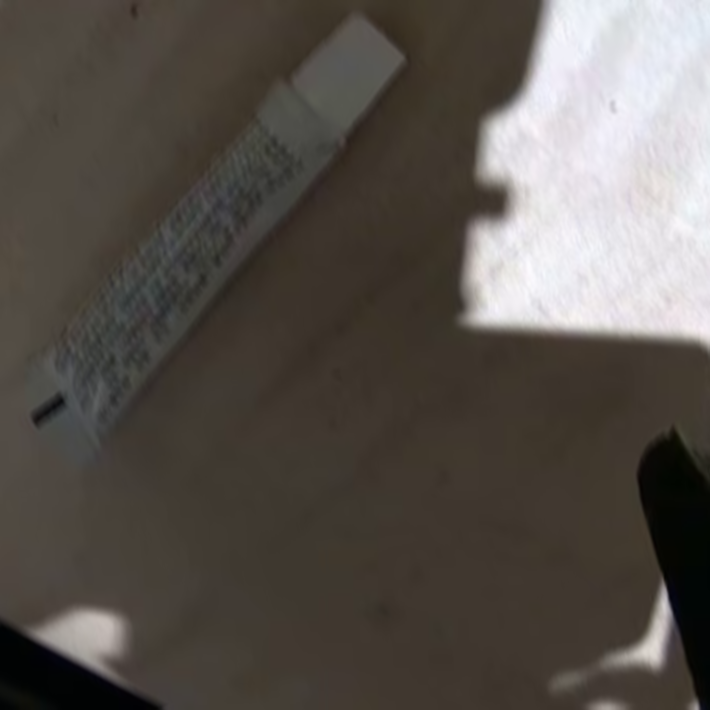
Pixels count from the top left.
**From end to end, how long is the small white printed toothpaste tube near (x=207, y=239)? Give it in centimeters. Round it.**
~8 cm

